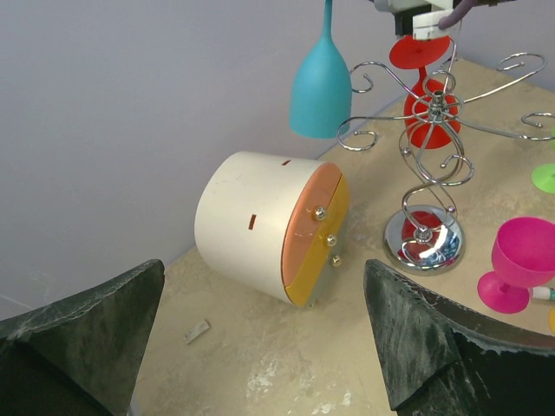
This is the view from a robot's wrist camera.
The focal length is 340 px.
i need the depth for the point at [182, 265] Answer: 77.9 centimeters
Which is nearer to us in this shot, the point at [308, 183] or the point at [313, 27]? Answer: the point at [308, 183]
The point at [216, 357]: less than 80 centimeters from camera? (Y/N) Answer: Y
